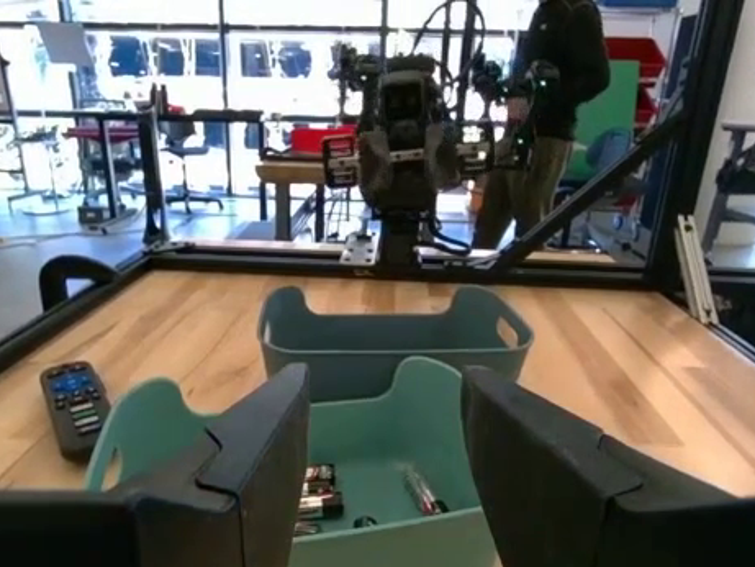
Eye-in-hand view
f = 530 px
The side offset from the fingertips to the dark battery seen at (321, 507) works out to twenty-four millimetres left.
In this image, the black remote sits on the gripper's left.
The z-distance from the camera to the dark battery seen at (321, 507) is three hundred thirty millimetres.
The picture puts the black remote at a depth of four hundred twenty-seven millimetres.
